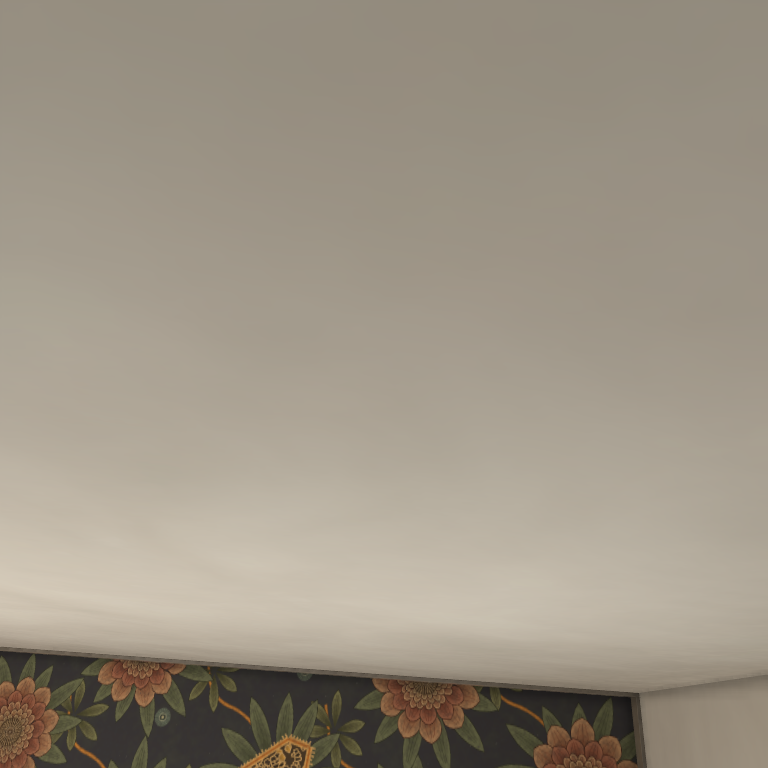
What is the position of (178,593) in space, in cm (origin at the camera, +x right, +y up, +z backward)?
(-25.8, -26.3, -78.0)

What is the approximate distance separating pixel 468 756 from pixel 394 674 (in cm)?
36.6

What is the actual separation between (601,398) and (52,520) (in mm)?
427

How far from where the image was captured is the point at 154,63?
12.4 cm

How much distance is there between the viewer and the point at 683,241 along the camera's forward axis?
0.16 m

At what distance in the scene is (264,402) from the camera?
0.858 feet

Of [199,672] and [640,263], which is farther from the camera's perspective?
[199,672]

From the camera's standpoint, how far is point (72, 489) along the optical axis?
1.308 feet

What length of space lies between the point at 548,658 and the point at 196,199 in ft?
4.11

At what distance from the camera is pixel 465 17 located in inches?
4.38

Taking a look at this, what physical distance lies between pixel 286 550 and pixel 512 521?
20.9 cm

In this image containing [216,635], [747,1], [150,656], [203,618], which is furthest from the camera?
[150,656]

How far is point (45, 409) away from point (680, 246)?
0.27 meters

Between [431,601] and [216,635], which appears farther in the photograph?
[216,635]

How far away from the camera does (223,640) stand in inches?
54.34

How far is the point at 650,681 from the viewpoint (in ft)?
5.12

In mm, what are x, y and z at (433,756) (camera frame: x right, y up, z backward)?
(170, -1276, -2132)

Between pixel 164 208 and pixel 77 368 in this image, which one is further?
pixel 77 368

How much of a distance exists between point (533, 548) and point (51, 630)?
1448 mm

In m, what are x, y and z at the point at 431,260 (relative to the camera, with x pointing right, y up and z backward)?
(0.013, 0.034, -0.172)

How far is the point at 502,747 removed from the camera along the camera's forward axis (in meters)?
2.12

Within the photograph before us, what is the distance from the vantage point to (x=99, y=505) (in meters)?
0.43

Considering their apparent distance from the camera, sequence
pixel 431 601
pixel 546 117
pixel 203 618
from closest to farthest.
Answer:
pixel 546 117
pixel 431 601
pixel 203 618
